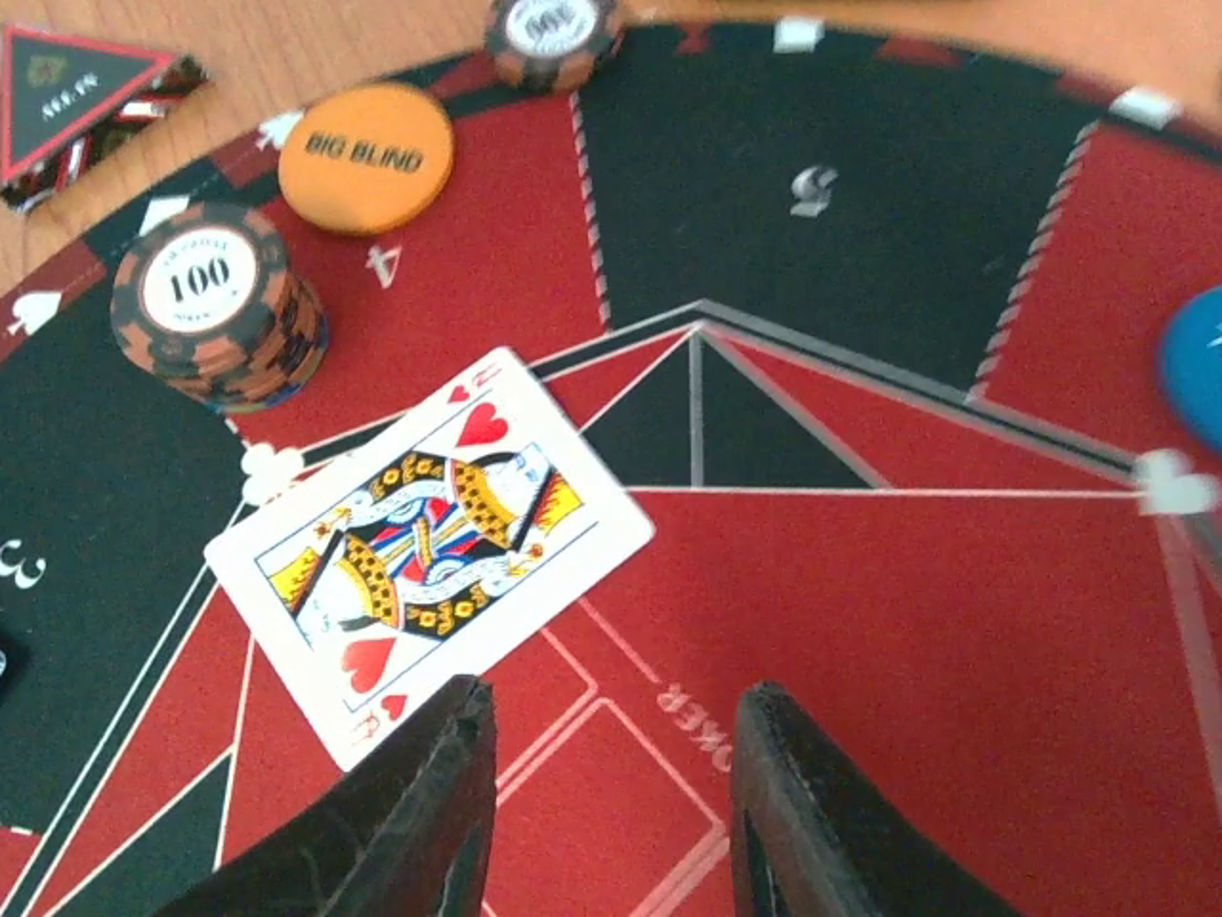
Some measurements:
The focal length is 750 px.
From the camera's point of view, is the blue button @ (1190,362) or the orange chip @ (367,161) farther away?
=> the orange chip
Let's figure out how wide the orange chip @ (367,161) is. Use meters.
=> 0.048 m
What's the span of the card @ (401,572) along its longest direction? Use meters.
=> 0.086 m
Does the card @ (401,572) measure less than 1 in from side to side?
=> no
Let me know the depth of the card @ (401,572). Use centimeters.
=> 17.0 cm
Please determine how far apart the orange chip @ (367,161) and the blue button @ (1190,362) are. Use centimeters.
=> 21.2 cm
